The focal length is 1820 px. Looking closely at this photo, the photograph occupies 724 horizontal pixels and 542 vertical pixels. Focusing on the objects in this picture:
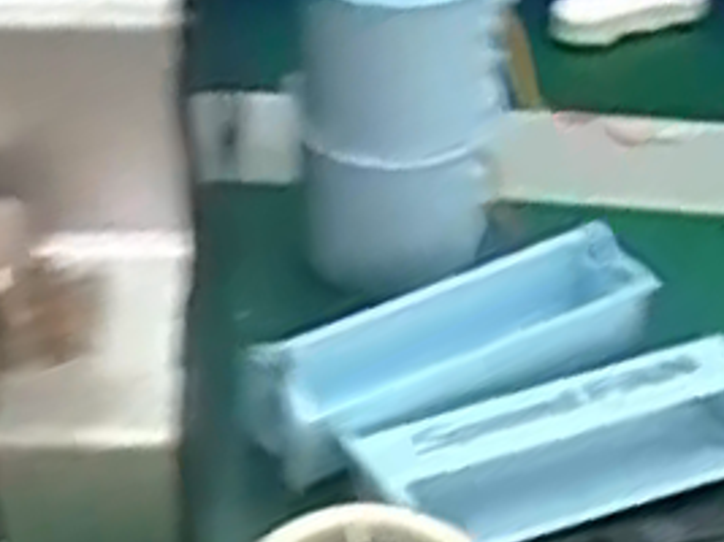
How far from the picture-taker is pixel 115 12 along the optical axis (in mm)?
352

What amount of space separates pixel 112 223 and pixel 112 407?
4.7cm

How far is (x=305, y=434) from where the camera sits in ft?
1.43

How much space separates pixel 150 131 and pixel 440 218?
0.13m

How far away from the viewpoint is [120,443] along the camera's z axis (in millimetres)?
366

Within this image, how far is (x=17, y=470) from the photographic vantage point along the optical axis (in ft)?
1.22

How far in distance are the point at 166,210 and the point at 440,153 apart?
0.11 metres

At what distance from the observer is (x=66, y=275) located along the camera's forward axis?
15.21 inches

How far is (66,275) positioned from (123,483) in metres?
0.05

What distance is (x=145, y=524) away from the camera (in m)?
0.38

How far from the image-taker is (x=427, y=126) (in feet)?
1.56

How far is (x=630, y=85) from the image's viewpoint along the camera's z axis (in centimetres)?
60.7

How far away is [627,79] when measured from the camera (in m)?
0.61

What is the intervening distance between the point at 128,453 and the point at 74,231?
0.06m

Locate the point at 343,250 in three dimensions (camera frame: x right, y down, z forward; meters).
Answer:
(-0.005, -0.006, 0.508)

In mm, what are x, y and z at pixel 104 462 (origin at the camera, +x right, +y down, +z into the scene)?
(-53, 39, 369)

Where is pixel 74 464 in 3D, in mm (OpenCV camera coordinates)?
(-59, 40, 370)

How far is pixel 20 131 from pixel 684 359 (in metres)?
0.17
